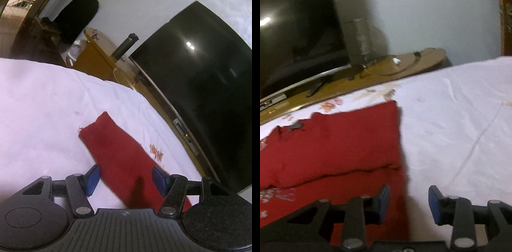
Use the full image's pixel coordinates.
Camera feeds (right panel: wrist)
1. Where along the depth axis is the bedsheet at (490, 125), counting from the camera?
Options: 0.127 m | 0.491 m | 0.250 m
0.250 m
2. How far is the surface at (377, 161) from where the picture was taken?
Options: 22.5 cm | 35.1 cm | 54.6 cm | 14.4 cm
22.5 cm
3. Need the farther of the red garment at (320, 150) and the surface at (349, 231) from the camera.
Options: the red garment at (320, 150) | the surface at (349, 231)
the red garment at (320, 150)
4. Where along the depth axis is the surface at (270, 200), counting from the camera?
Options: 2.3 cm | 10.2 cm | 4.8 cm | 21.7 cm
21.7 cm
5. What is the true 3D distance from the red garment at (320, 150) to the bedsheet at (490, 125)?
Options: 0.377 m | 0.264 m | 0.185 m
0.264 m
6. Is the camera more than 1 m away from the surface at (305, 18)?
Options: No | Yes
No
